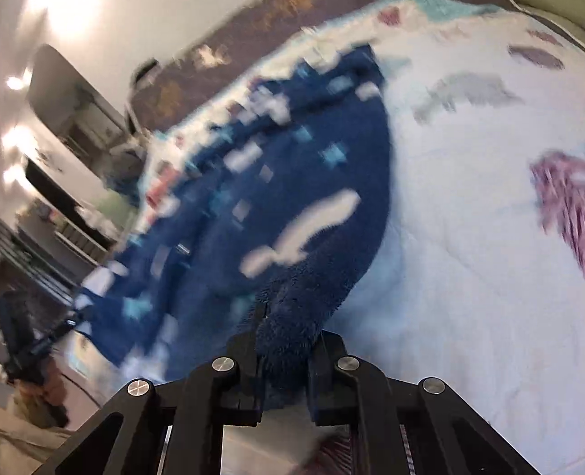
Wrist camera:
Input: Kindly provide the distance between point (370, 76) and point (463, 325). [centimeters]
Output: about 30 cm
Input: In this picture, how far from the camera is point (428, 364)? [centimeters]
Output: about 10 cm
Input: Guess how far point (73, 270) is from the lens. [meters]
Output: about 3.23 m
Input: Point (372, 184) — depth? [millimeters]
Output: about 176 mm
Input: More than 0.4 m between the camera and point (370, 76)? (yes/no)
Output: no
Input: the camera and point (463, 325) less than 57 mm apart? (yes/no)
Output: no
